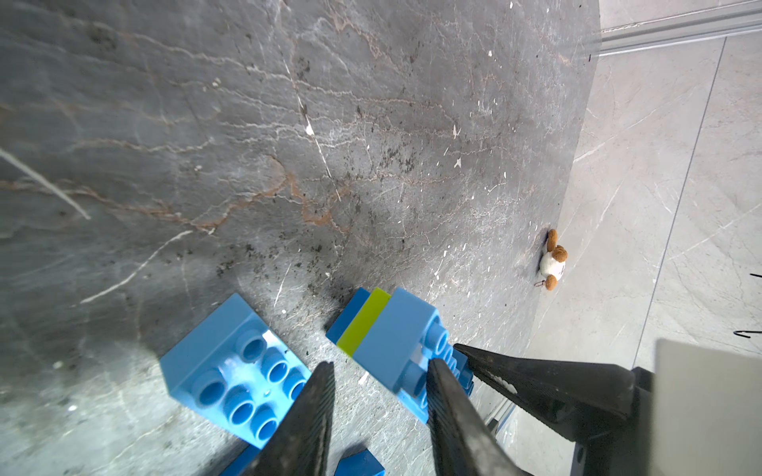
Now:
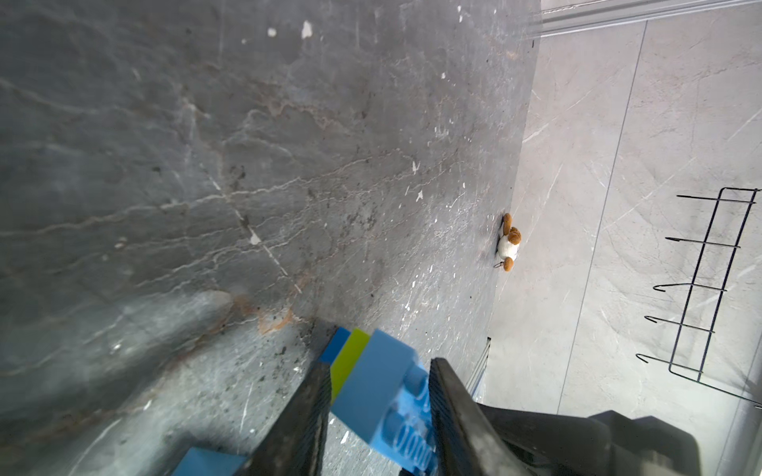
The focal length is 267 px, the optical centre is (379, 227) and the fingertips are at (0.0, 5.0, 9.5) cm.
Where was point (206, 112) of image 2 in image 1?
[288, 5]
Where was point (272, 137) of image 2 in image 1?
[333, 46]
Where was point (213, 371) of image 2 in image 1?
[262, 232]
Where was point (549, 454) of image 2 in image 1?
[572, 394]
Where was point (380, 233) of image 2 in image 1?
[416, 182]
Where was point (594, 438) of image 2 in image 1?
[618, 379]
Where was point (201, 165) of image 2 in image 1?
[279, 46]
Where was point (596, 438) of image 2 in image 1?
[620, 379]
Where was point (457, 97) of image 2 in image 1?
[502, 80]
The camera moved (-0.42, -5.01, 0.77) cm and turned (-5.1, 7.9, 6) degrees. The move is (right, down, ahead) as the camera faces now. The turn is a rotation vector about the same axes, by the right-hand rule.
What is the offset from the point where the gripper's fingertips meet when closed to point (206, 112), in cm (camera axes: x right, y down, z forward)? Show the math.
In image 1: (288, 5)
Lens distortion: small
Corrected for the turn = (288, 5) rotated by (5.1, -7.9, -6) degrees = (206, -42)
Parallax in y = -42 - 112 = -154 px
Pixels from centre = -42 - 227 = -269 px
Depth = (focal length * move down - pixels from centre * move ahead) / parallax = (267 * (-5.01) - (-269) * 0.77) / (-154) = (-1337.67 - (-207.13)) / (-154) = -1130.54 / (-154) = 7.3 cm
Right of the camera: about -4.8 cm
Down from the camera: about -3.0 cm
From the fingertips = (right, down, depth) - fingertips = (-4.8, -3.0, 7.3) - (0.0, 5.0, 9.5) = (-4.8, -8.0, -2.2) cm
Would closing now pinch that exact spot? no
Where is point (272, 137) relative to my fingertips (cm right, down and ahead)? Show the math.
In image 1: (333, 46)
Lens distortion: small
Corrected for the turn = (333, 46) rotated by (5.1, -7.9, -6) degrees = (267, 9)
Parallax in y = 9 - 137 = -128 px
Pixels from centre = 9 - 227 = -218 px
Depth = (focal length * move down - pixels from centre * move ahead) / parallax = (267 * (-5.01) - (-218) * 0.77) / (-128) = (-1337.67 - (-167.86)) / (-128) = -1169.81 / (-128) = 9.1 cm
Right of the camera: about -3.7 cm
Down from the camera: about -2.9 cm
From the fingertips = (right, down, depth) - fingertips = (-3.7, -2.9, 9.1) - (0.0, 5.0, 9.5) = (-3.7, -7.9, -0.4) cm
Would closing now pinch that exact spot? no
